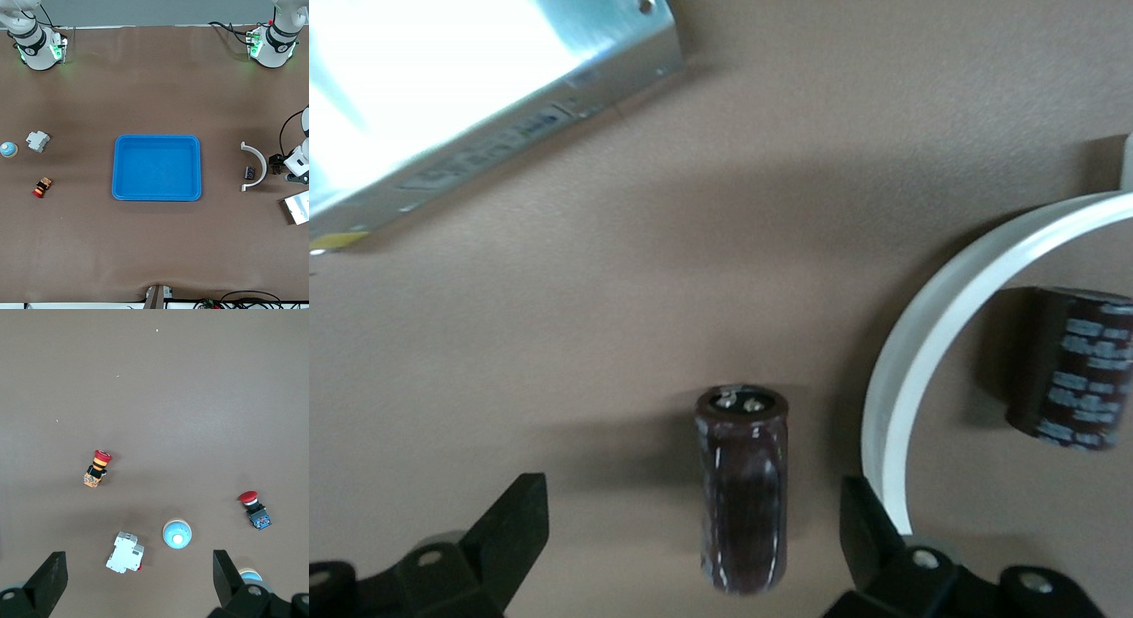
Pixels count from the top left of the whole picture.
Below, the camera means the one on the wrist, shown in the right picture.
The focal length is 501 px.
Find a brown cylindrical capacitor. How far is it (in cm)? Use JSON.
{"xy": [743, 486], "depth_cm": 15.2}
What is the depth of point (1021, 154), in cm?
15.8
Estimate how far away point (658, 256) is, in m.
0.163
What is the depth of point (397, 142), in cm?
11.9
